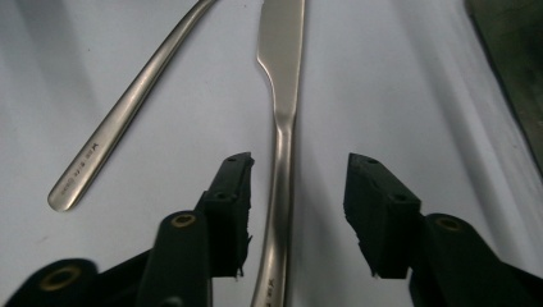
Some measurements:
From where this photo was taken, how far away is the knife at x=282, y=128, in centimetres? It's about 13.3 cm away.
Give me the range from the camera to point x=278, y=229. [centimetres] That's 13.0 cm.
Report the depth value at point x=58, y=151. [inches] About 5.3 in.
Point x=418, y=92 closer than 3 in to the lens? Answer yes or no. no
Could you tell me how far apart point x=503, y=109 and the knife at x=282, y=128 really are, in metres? I get 0.105 m.
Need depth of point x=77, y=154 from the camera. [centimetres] Maybe 13.3 cm.
